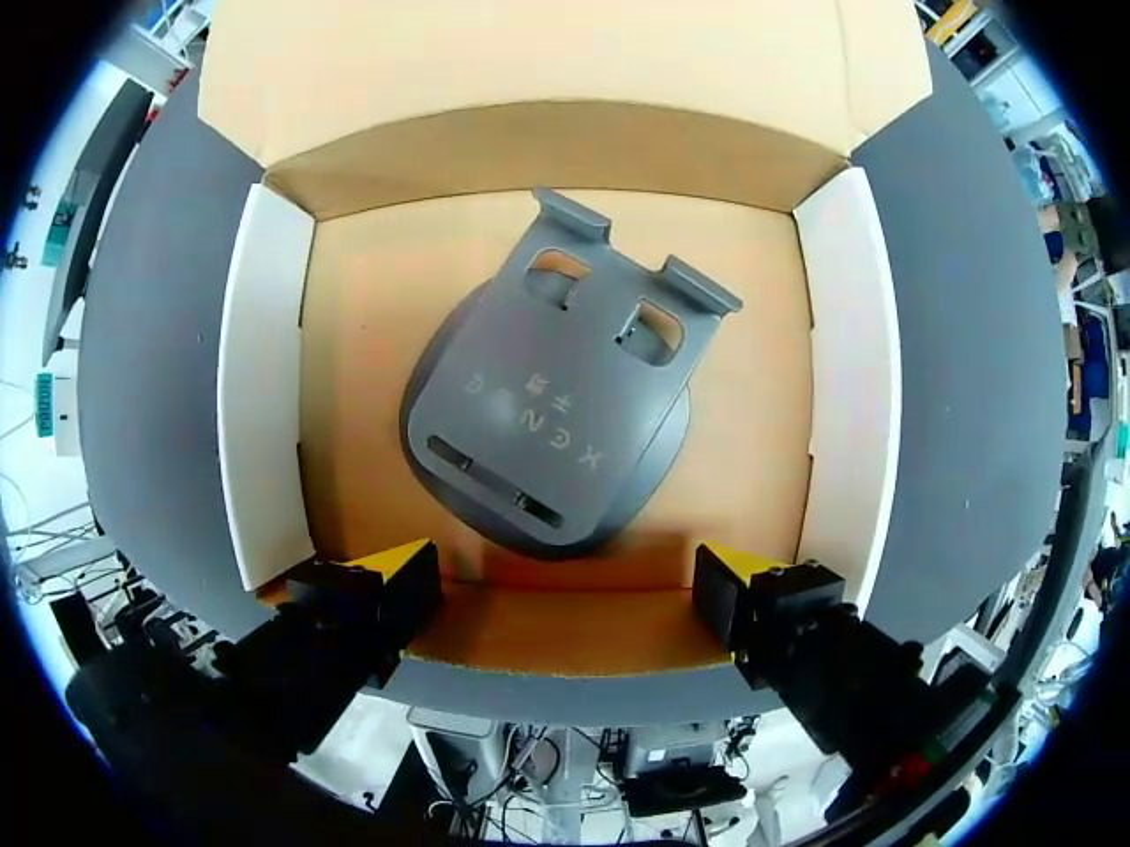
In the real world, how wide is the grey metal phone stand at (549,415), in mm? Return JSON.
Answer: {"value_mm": 79}
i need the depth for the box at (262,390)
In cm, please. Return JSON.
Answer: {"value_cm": 9.5}
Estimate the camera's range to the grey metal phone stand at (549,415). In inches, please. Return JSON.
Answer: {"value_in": 3.6}
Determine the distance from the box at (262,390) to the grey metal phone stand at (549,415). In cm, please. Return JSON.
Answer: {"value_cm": 10.0}
